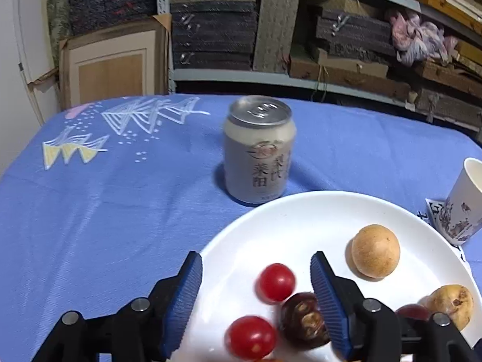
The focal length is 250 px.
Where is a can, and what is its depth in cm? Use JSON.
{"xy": [260, 131], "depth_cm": 19.1}
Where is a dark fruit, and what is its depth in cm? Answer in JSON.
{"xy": [302, 326], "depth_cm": 13.9}
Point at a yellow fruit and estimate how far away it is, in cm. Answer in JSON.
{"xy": [374, 246], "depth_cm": 17.5}
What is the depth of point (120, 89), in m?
0.963
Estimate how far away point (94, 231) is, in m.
0.208
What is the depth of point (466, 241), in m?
0.221
